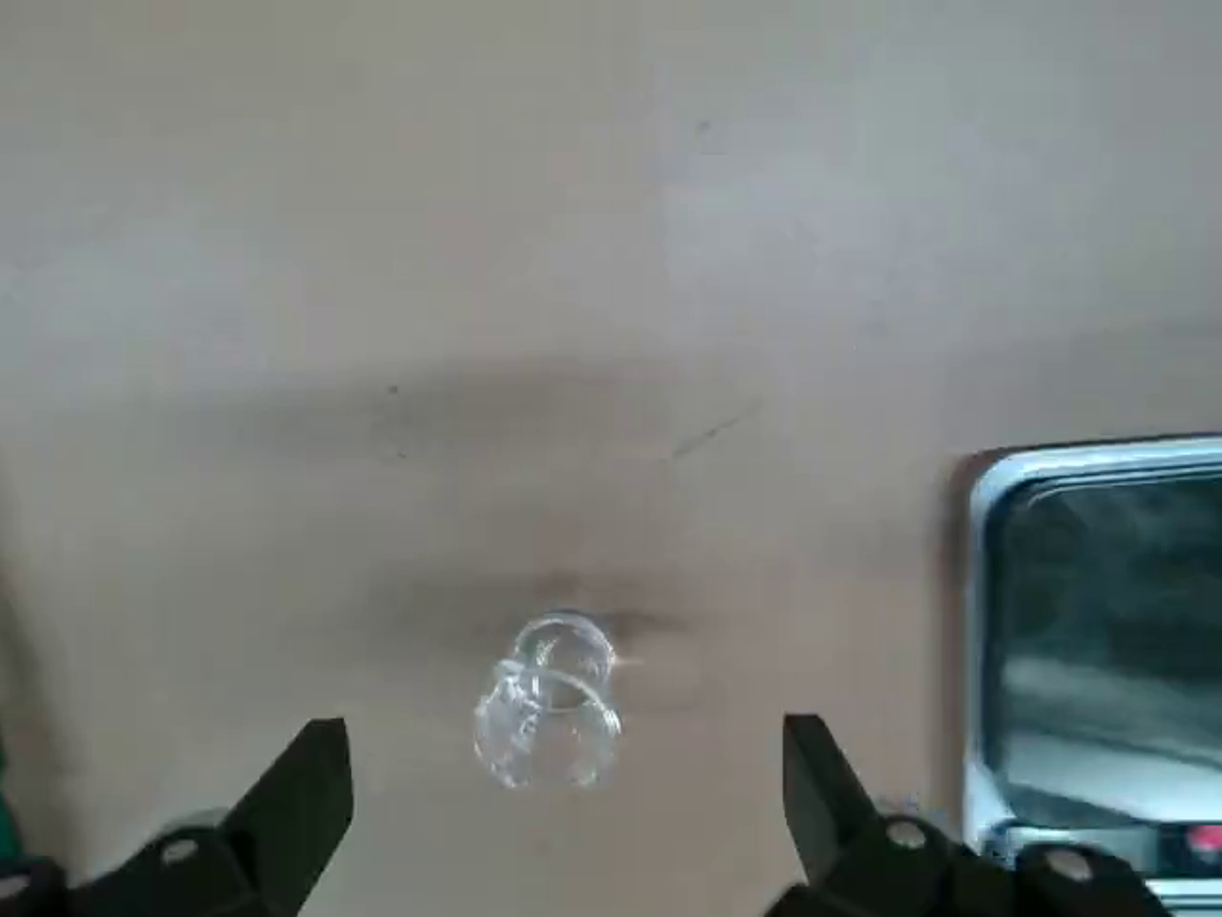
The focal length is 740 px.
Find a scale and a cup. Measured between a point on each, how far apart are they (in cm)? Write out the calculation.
Scale: pixel (1108, 652), depth ~ 27.2 cm
Cup: pixel (550, 705), depth ~ 31.9 cm
Difference in the image plane ~ 21.3 cm
Depth difference = 31.9 - 27.2 = 4.7 cm
Distance = sqrt(difference in the image plane**2 + depth difference**2) = sqrt(21.3**2 + 4.7**2) = 21.8 cm
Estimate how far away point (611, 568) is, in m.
0.305
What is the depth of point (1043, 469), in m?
0.264
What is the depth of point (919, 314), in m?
0.276
